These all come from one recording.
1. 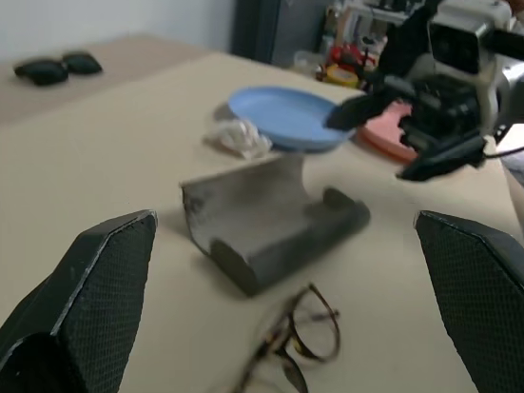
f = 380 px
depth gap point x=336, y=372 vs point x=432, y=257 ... 5.9 inches
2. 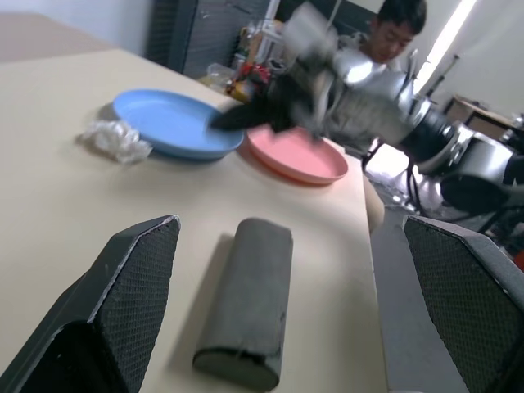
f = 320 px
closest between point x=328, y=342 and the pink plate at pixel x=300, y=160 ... Point x=328, y=342
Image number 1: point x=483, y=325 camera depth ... 2.9 inches
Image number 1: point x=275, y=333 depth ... 10.3 inches
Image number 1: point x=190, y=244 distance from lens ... 12.6 inches
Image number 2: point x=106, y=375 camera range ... 2.4 inches
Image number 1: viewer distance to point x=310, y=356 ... 9.9 inches
